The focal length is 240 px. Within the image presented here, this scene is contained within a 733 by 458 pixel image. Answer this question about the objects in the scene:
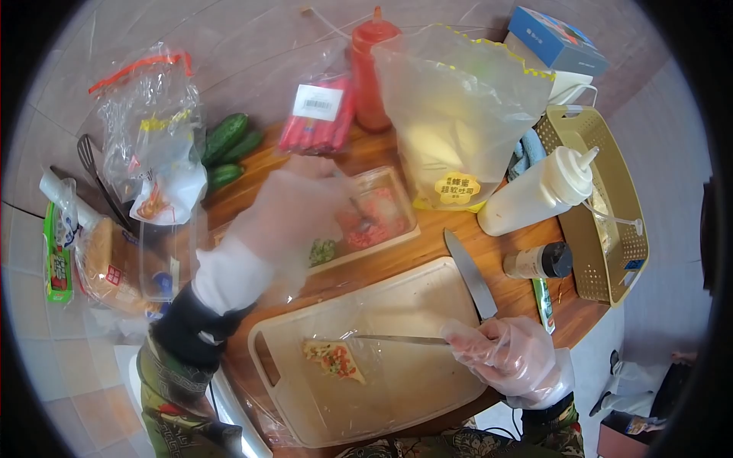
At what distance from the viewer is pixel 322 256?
0.986ft

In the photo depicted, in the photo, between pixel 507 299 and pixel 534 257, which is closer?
pixel 534 257

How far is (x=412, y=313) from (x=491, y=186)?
0.647 feet

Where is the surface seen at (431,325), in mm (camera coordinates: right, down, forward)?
(97, 123, 294)

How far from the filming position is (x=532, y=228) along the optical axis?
0.317 metres

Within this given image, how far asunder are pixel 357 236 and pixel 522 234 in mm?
265

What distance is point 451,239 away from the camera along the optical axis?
0.317 metres

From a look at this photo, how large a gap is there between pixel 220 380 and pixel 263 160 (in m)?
0.364

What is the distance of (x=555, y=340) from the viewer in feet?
0.907

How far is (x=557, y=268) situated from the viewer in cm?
19.1

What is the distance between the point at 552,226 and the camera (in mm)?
311

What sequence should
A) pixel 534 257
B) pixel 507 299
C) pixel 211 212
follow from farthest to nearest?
1. pixel 211 212
2. pixel 507 299
3. pixel 534 257

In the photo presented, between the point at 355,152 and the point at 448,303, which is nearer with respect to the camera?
the point at 448,303

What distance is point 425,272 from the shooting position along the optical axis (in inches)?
12.19

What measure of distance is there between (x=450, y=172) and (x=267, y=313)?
0.998 feet

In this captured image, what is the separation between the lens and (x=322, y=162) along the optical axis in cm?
22.3

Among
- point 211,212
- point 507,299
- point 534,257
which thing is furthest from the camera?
point 211,212

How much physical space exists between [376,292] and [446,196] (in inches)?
6.06

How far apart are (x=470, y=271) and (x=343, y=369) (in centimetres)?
22.1

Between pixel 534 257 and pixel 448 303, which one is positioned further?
pixel 448 303

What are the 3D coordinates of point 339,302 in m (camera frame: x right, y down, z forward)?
(-0.028, 0.089, 0.307)

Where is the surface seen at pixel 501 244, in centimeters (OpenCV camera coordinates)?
(21.7, 1.3, 31.5)

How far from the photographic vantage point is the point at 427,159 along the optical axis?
0.778 ft
